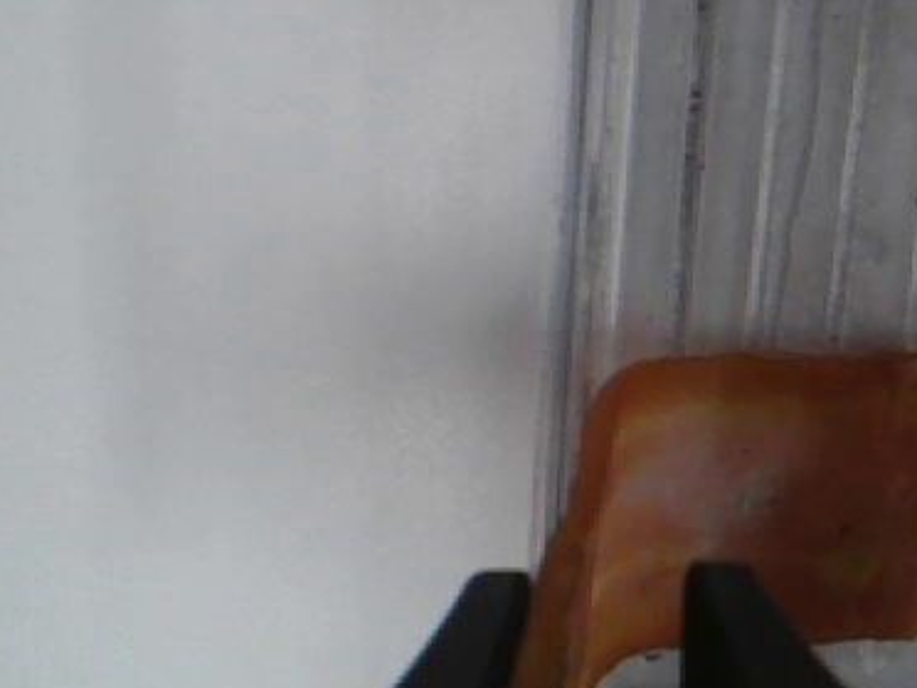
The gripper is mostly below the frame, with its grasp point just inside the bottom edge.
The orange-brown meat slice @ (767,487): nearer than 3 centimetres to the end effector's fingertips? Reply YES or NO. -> NO.
